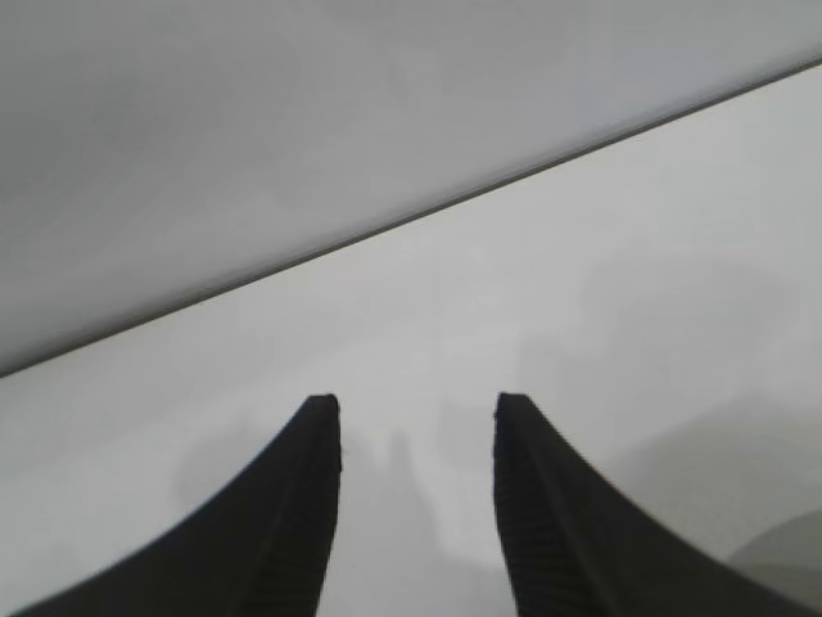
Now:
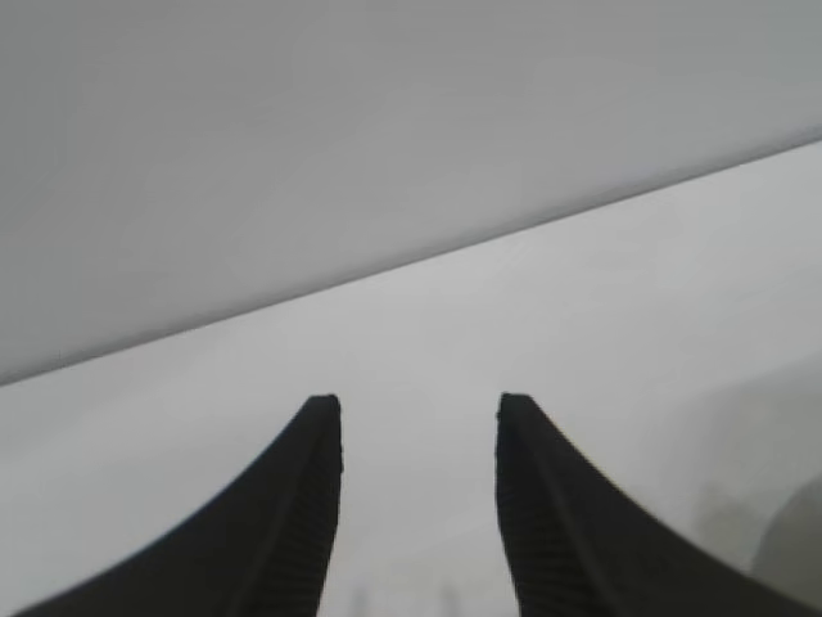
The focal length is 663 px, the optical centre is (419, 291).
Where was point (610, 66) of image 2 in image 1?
[529, 38]
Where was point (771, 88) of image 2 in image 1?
[716, 39]
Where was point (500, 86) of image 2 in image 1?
[379, 76]
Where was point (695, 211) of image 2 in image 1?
[614, 195]
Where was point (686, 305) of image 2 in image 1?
[600, 330]
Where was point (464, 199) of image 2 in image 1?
[335, 197]
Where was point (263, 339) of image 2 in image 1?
[77, 398]
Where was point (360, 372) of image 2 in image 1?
[210, 440]
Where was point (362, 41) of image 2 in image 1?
[156, 46]
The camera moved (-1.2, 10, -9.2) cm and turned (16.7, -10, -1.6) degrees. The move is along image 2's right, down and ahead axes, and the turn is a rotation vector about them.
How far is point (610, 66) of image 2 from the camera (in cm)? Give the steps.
In image 1: (529, 38)
Lens distortion: small
Without the rotation = (529, 38) rotated by (-16.7, 10, 1.6) degrees = (646, 241)
Shift in y = 241 − 66 = 175 px
Pixels from centre = 241 − 291 = -50 px
Depth = (focal length × move down − pixels from centre × move ahead) / shift = (663 × 10 − (-50) × (-9.2)) / 175 = (6630 − 460) / 175 = 6170 / 175 = 35.3 cm
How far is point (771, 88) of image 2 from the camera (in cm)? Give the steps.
In image 1: (716, 39)
Lens distortion: small
Without the rotation = (716, 39) rotated by (-16.7, 10, 1.6) degrees = (847, 240)
Shift in y = 240 − 88 = 152 px
Pixels from centre = 240 − 291 = -51 px
Depth = (focal length × move down − pixels from centre × move ahead) / shift = (663 × 10 − (-51) × (-9.2)) / 152 = (6630 − 469.2) / 152 = 6160.8 / 152 = 40.5 cm
